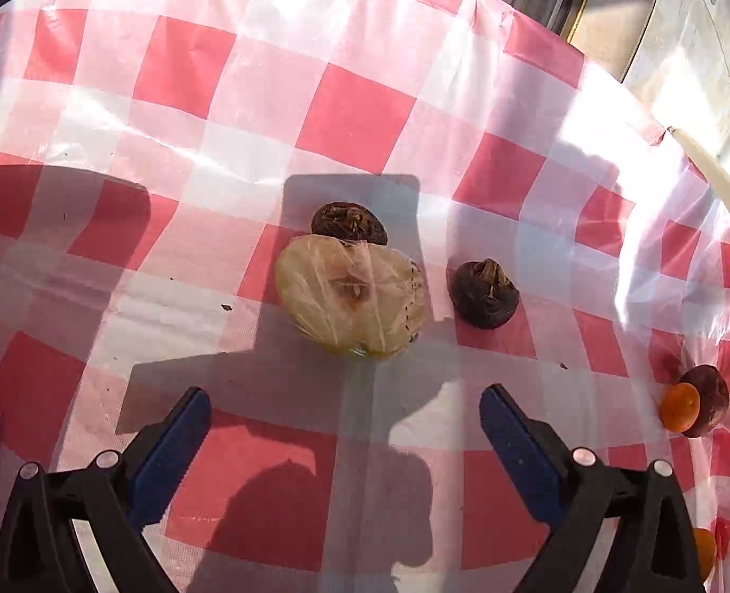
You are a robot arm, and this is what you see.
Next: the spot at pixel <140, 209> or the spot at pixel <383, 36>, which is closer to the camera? the spot at pixel <383, 36>
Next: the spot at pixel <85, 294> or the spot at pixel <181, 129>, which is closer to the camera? the spot at pixel <85, 294>
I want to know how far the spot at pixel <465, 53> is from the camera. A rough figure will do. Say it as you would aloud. fourteen centimetres
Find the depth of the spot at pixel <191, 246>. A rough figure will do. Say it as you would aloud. sixteen centimetres
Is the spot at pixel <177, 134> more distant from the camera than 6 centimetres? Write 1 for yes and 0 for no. 1
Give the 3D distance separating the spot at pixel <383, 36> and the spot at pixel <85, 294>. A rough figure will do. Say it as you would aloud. twenty centimetres
